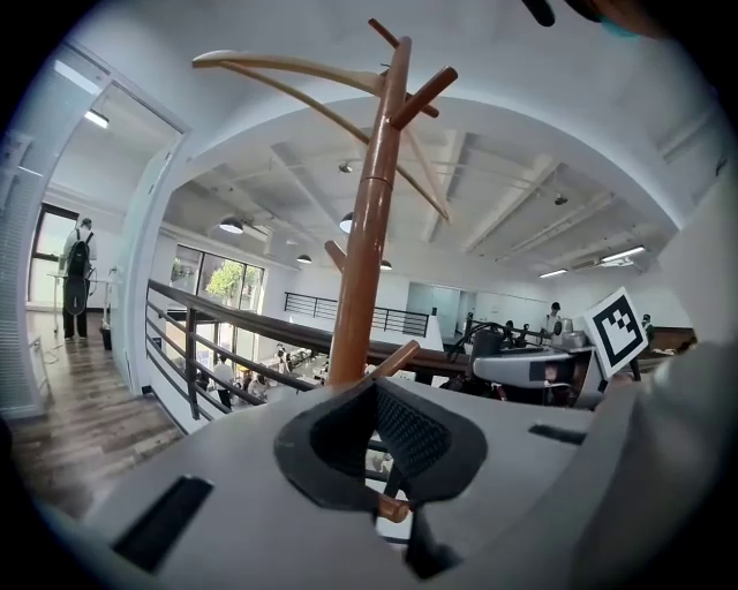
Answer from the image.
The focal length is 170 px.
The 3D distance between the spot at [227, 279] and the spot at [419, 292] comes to 6.50 m.
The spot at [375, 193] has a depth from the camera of 0.13 m.
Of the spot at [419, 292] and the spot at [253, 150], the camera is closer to the spot at [253, 150].
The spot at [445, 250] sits 5.73 m from the camera.
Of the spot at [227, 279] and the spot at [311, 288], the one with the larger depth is the spot at [311, 288].
